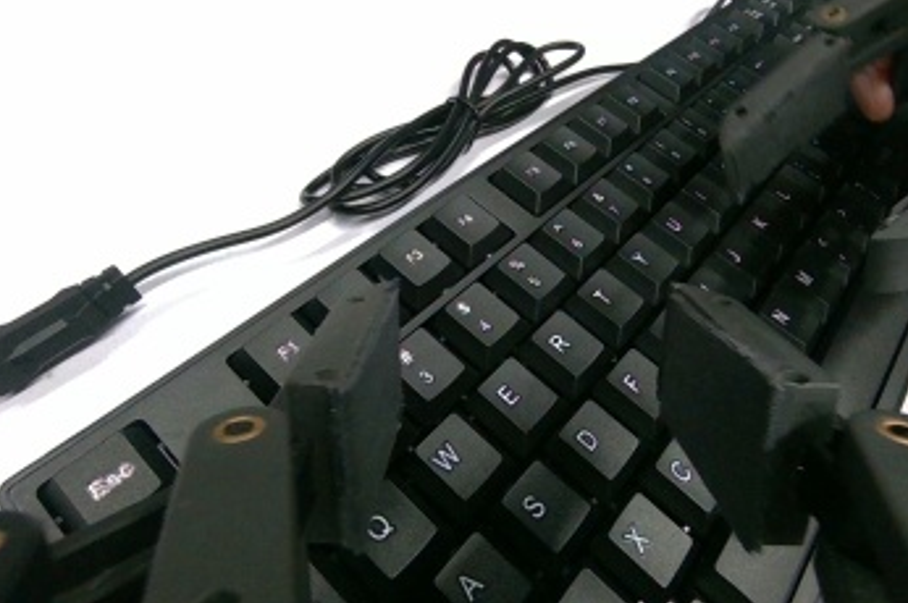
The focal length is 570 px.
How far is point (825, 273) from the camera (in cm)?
16.4
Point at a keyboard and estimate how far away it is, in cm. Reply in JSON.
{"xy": [549, 507], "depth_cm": 11.2}
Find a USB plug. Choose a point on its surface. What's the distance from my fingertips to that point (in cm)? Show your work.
Where the fingertips would meet: at (531, 329), depth ~ 11.4 cm
USB plug: at (30, 344), depth ~ 12.5 cm
Forward = object depth - fingertip depth = 12.5 - 11.4 = 1.1 cm
Right of the fingertips ~ -11.0 cm
Down from the fingertips ~ 0.4 cm
Distance = sqrt(forward**2 + right**2 + down**2) = sqrt(1.1**2 + (-11.0)**2 + 0.4**2) = 11.1 cm
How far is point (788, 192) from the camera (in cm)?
18.3
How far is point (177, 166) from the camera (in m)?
0.176
